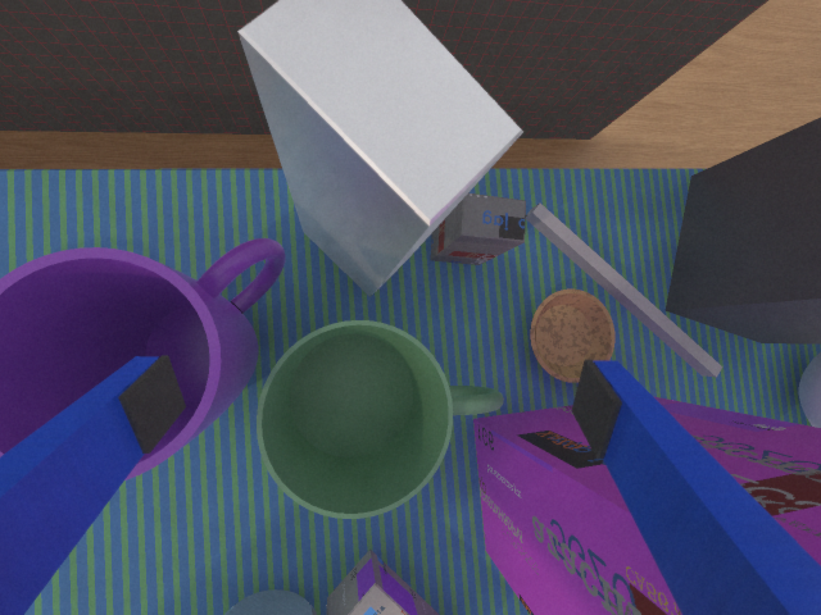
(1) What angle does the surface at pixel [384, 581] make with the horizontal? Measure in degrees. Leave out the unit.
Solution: 89
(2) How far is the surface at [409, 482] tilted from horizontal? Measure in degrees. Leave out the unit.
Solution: 88
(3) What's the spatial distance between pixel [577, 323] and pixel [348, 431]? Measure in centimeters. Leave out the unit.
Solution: 18.4
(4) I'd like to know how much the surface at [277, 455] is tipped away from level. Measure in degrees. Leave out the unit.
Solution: 88
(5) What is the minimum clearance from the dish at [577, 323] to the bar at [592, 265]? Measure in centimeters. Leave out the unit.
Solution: 1.8
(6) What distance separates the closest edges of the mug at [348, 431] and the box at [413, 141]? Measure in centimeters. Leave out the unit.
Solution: 2.0
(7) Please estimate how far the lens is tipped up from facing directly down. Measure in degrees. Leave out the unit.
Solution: 12
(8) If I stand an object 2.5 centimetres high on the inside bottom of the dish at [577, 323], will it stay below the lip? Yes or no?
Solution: No.
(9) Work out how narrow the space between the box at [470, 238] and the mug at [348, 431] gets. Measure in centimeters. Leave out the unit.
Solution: 6.0
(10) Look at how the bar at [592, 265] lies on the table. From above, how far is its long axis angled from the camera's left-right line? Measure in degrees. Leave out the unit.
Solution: 39
